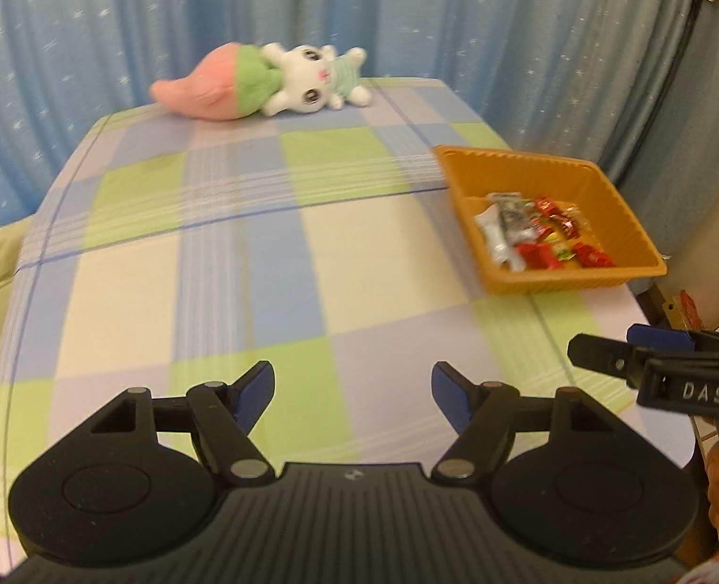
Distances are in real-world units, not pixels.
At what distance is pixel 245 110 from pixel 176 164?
143 mm

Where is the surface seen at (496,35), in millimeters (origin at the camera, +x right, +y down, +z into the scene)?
(372, -682, 711)

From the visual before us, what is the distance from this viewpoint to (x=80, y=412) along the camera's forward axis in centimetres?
24.2

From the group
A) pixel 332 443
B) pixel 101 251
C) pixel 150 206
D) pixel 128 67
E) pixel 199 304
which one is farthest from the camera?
pixel 128 67

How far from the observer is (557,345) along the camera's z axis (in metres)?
0.321

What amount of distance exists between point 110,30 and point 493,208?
811mm

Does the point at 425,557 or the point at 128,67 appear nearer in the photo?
the point at 425,557

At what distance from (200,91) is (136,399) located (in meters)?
0.513

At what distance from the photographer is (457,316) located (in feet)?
1.105

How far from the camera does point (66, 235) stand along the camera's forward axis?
1.177 feet

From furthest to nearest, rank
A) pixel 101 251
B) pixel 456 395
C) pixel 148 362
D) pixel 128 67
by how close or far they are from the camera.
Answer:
pixel 128 67
pixel 101 251
pixel 148 362
pixel 456 395

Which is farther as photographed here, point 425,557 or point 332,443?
point 332,443

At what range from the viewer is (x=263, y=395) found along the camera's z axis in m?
0.126

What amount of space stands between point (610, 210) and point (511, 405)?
0.456 meters

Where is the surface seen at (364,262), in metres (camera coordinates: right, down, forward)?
(0.005, -0.031, 0.368)

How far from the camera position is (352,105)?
22.66 inches

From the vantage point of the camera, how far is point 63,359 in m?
0.268

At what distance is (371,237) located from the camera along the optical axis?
0.389 meters

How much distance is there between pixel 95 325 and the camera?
0.295m

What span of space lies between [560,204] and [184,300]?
20.07 inches

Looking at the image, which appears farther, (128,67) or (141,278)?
(128,67)

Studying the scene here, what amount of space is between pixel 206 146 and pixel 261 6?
1.072ft

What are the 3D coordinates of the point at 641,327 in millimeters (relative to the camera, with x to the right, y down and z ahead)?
(212, 28, 203)
